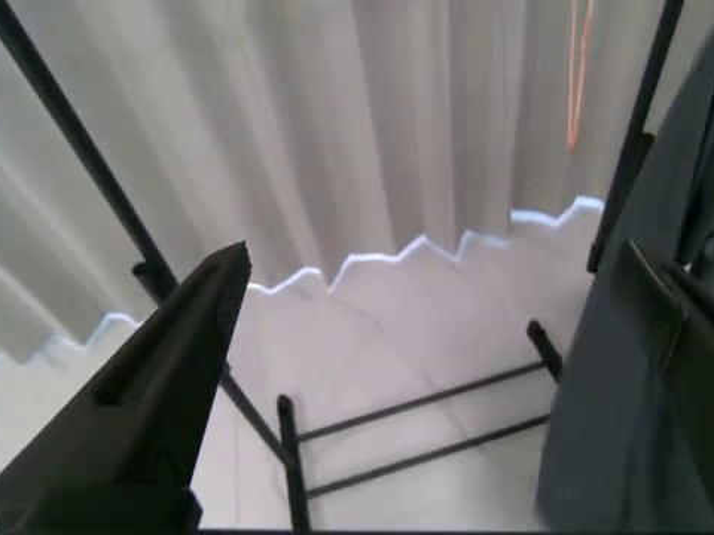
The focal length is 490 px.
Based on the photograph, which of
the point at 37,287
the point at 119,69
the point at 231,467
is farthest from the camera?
the point at 37,287

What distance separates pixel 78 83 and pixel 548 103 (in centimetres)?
113.9

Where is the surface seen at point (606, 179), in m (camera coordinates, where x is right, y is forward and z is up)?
(0.823, 1.537, 0.292)

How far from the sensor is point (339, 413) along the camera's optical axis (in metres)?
1.259

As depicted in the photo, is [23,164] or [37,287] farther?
[37,287]

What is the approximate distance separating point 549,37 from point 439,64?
287 millimetres

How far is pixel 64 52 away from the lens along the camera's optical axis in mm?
1005

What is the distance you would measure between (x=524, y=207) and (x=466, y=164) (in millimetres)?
342

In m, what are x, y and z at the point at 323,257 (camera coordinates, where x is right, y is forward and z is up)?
(-0.101, 1.531, 0.030)

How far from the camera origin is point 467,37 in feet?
3.694

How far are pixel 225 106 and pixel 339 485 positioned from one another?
92.8 cm

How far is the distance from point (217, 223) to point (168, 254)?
0.530 ft

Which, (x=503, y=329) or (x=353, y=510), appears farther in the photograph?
(x=503, y=329)

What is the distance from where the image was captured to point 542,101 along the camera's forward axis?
1.289 metres

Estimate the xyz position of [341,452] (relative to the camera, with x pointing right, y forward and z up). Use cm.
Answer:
(-3.6, 118.7, -45.4)

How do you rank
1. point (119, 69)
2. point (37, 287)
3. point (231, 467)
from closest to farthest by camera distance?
point (119, 69) → point (231, 467) → point (37, 287)

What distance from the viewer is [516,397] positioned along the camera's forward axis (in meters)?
1.208

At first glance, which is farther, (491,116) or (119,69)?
(491,116)

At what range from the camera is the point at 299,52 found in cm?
110.1

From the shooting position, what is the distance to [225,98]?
1.143 meters

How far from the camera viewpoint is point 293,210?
4.635ft

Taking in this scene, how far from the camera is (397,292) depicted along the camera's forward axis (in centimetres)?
150.8

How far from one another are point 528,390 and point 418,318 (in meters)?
0.371
